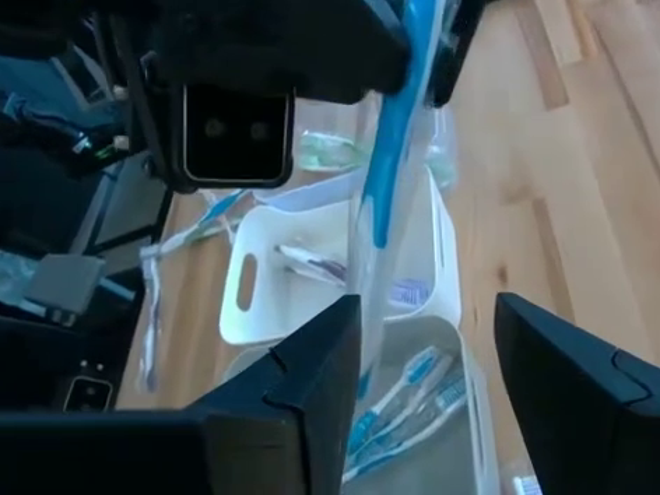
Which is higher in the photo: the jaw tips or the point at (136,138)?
In the photo, the point at (136,138) appears higher than the jaw tips.
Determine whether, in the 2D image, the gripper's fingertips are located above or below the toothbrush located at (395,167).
In the 2D image, the gripper's fingertips are below the toothbrush located at (395,167).
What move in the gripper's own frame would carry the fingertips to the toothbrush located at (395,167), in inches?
That's 0.4 inches to the left, 1.3 inches up and 0.6 inches forward.
